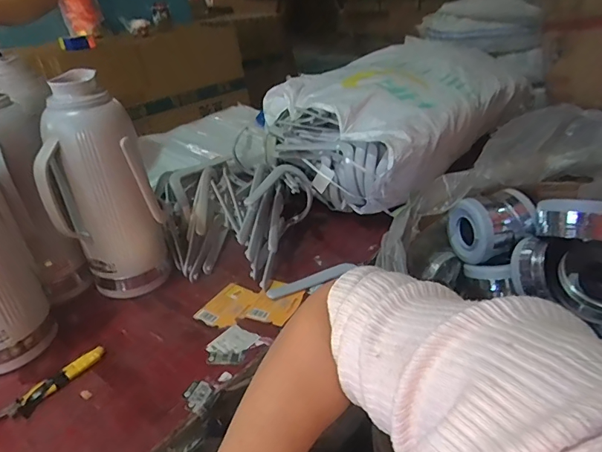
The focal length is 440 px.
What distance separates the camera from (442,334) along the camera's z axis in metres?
0.256

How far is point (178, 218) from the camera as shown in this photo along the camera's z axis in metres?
0.871

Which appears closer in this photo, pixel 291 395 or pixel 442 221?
pixel 291 395

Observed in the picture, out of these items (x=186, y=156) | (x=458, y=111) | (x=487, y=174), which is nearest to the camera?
(x=487, y=174)

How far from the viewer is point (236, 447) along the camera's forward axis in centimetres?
32.0

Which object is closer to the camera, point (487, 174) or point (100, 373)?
point (100, 373)

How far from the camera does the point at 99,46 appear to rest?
228.4cm

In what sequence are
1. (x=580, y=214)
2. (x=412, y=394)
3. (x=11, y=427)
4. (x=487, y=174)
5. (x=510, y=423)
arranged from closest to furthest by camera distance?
(x=510, y=423) → (x=412, y=394) → (x=11, y=427) → (x=580, y=214) → (x=487, y=174)

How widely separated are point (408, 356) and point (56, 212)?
22.00 inches

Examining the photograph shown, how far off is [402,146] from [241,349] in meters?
0.465

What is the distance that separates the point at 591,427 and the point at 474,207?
72.7 cm

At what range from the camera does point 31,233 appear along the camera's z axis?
25.60 inches

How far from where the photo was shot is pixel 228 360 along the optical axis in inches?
24.77

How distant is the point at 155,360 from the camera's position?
0.633 metres

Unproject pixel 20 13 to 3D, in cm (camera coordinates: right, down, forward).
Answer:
(-53.5, -40.5, 83.0)

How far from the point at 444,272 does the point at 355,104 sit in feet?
1.301

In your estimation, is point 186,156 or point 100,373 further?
point 186,156

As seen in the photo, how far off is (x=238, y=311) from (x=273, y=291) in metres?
0.074

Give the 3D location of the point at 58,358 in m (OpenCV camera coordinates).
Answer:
(-0.360, 0.197, 0.646)

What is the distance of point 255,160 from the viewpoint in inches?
47.24

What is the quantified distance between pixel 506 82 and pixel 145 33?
212.0 cm

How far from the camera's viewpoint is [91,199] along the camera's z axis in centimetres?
65.5

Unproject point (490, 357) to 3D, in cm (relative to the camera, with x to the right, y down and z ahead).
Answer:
(9.9, 6.9, 22.7)
